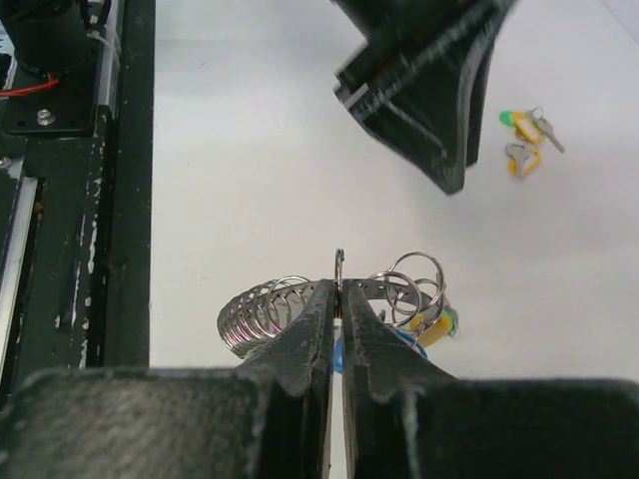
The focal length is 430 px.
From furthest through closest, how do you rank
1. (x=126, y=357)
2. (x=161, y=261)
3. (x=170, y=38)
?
(x=170, y=38) > (x=161, y=261) > (x=126, y=357)

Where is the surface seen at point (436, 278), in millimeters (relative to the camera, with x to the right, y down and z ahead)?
(102, 34, 366)

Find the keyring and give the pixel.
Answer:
(266, 309)

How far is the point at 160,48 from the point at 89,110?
4.80 inches

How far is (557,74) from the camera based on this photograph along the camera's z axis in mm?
558

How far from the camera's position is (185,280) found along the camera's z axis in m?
0.34

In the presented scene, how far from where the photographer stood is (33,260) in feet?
1.09

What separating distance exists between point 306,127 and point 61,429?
431 mm

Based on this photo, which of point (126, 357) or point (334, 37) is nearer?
point (126, 357)

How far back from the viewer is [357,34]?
542 millimetres

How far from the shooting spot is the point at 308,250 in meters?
0.37

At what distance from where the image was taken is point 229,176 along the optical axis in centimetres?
39.7

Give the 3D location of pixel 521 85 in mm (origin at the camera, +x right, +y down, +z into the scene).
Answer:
(260, -198, 534)

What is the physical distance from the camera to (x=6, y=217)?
0.34m

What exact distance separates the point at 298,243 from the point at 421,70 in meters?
0.20

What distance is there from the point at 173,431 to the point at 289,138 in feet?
1.37

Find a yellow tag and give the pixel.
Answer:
(435, 326)

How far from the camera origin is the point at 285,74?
0.48m
